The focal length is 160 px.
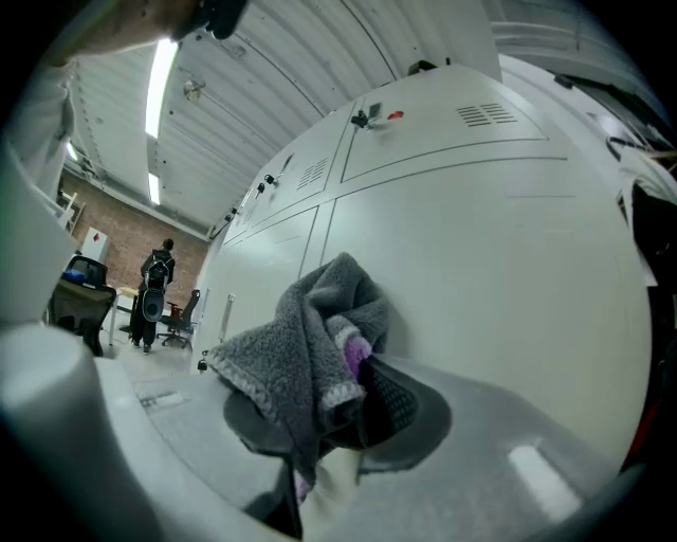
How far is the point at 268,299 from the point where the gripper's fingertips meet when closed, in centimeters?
14.4

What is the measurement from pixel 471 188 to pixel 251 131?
2349 mm

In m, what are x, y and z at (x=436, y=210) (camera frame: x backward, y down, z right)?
(-0.117, -0.050, 0.081)

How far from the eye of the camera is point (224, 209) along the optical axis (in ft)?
9.849

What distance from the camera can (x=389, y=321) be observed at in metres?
0.111

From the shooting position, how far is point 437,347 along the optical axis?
8.6 centimetres

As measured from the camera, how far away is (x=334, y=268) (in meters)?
0.110

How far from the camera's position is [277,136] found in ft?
4.804

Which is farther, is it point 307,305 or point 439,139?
point 439,139

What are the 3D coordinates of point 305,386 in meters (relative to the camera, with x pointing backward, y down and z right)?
(-0.067, 0.056, -0.016)

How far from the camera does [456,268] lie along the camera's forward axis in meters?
0.095

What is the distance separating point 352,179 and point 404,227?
0.378 ft

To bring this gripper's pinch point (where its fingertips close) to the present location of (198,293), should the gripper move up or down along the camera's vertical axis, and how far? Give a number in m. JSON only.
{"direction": "down", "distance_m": 0.453}

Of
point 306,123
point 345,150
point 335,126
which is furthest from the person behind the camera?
point 306,123

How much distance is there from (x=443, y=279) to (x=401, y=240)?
0.155 ft

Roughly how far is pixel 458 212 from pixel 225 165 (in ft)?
9.840

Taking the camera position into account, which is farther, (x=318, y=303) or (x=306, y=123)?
(x=306, y=123)

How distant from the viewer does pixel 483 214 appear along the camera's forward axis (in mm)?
92

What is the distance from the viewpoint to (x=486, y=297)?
0.256ft

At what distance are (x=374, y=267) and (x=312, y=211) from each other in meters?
0.142

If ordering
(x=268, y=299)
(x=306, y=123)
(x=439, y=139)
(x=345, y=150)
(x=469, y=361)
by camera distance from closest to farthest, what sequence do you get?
(x=469, y=361)
(x=439, y=139)
(x=268, y=299)
(x=345, y=150)
(x=306, y=123)

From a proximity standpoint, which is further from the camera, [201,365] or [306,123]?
[306,123]

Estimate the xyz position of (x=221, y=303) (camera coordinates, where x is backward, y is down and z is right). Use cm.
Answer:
(-34.5, 8.3, -29.5)

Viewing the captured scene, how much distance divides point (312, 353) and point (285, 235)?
20.9 cm

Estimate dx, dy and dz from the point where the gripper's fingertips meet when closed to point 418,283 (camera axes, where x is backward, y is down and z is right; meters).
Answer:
(-0.002, -0.044, 0.064)

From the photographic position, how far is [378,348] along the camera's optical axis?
111 mm

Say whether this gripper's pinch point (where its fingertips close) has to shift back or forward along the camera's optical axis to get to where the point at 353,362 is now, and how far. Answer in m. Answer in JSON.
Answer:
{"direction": "back", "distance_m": 0.020}
